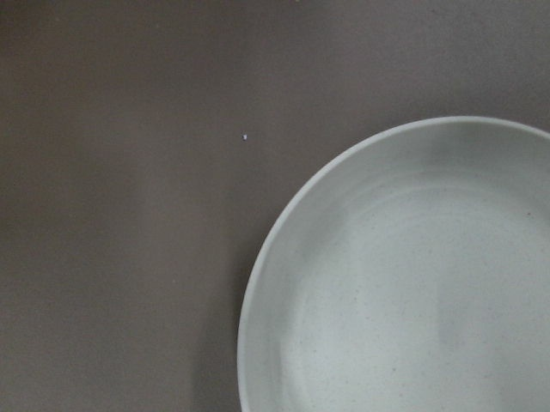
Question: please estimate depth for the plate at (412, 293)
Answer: ~7.3 in.

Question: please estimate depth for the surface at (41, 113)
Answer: ~7.4 in.

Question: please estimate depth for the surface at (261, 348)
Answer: ~6.5 in.

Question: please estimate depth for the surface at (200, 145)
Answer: ~7.5 in.

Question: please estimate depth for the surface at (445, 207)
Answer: ~7.6 in.

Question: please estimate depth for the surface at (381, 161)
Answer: ~7.1 in.

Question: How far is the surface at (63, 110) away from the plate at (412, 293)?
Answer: ~7.3 in.

